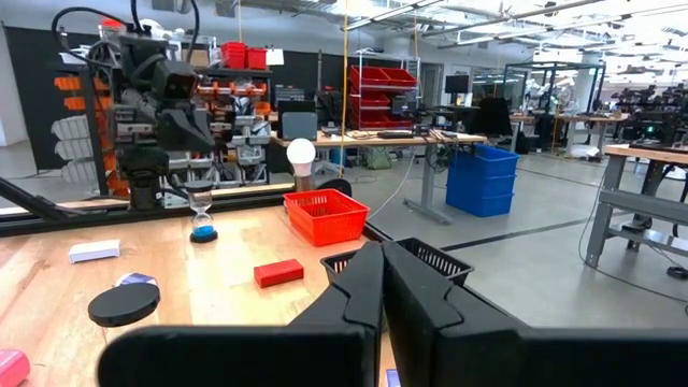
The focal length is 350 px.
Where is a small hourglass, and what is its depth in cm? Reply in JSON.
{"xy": [204, 234], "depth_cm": 59.0}
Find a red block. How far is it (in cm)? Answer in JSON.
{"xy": [271, 274], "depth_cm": 46.5}
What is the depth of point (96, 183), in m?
2.458
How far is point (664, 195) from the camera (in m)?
2.619
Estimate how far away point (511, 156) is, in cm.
311.4
